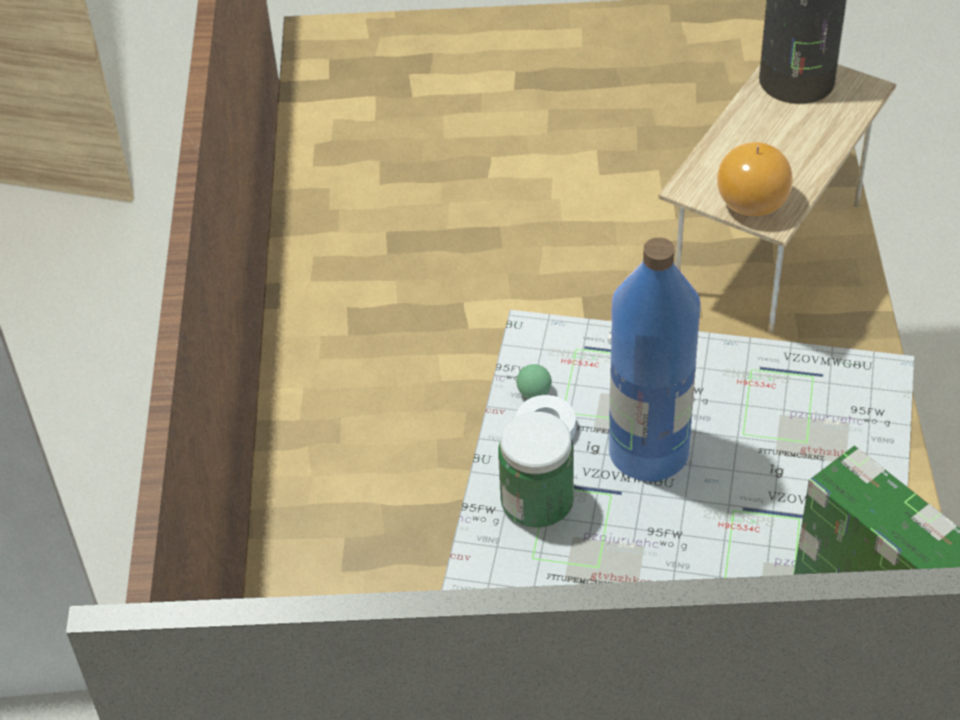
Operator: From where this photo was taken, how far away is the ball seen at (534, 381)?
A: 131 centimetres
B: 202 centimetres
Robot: B
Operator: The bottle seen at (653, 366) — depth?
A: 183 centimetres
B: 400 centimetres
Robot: A
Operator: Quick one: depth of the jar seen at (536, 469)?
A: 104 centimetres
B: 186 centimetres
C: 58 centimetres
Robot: B
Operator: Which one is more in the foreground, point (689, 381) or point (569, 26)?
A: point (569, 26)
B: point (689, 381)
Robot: B
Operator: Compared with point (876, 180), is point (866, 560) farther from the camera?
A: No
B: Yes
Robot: A
